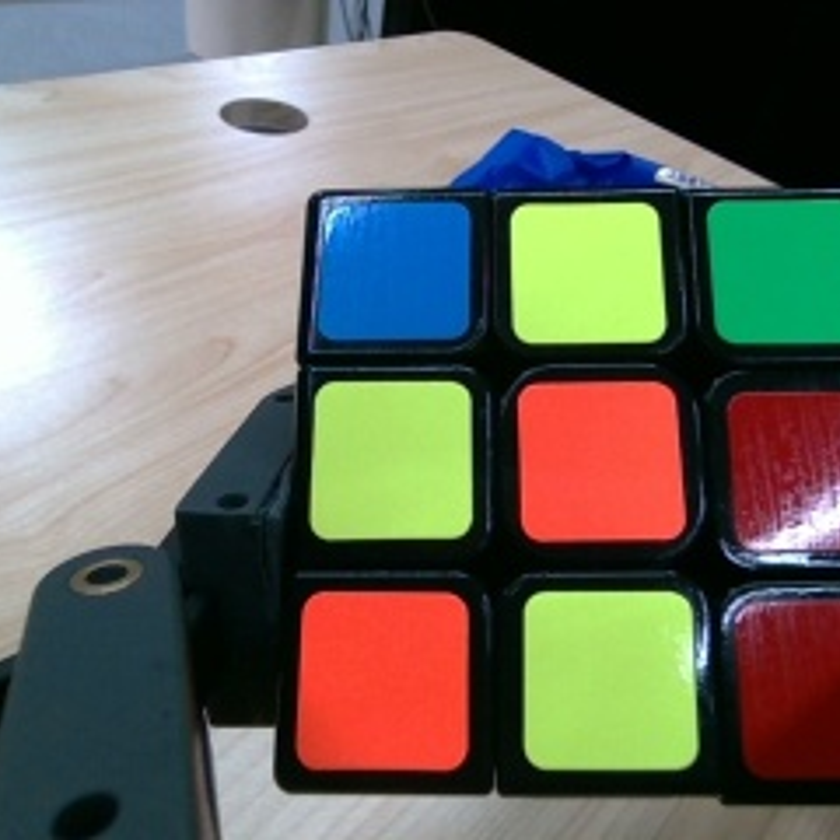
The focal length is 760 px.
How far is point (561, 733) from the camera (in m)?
0.073
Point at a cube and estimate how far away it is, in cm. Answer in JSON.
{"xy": [607, 481], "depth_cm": 7.7}
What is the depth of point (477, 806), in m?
0.179
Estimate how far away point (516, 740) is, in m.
0.073
